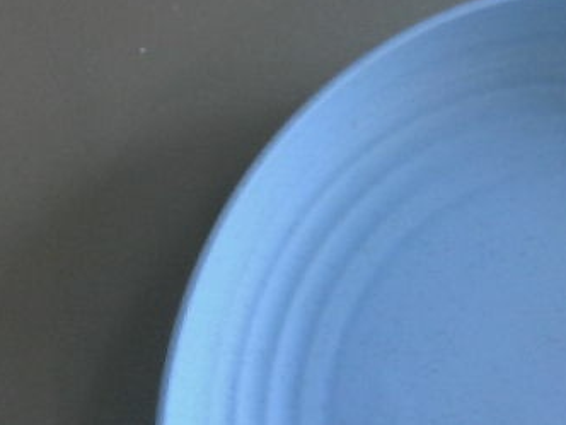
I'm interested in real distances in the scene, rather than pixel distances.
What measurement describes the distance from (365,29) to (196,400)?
10.4 cm

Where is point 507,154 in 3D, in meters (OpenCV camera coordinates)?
(0.057, -0.015, 0.213)

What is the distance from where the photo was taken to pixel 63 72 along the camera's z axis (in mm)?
193

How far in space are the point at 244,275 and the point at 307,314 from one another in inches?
0.85

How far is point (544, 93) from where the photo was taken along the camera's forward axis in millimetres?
211

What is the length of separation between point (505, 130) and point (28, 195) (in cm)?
12.3

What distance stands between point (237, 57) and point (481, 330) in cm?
9.3

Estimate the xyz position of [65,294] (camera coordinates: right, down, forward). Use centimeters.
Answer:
(-5.4, 2.0, 19.3)

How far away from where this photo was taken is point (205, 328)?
0.183 m

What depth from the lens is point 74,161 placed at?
0.194 m

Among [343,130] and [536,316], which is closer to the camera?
[343,130]

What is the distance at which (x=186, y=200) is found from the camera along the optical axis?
0.657 feet

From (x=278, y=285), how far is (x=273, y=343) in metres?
0.014

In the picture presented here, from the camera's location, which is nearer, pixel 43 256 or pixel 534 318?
pixel 43 256

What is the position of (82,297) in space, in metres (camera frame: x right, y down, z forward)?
(-0.049, 0.021, 0.194)

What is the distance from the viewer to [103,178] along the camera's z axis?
0.195 metres

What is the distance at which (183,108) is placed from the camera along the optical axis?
0.200 meters

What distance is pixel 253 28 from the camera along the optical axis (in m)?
0.204

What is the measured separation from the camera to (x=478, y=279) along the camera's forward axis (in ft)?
0.699

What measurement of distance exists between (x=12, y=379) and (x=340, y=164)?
0.095 m
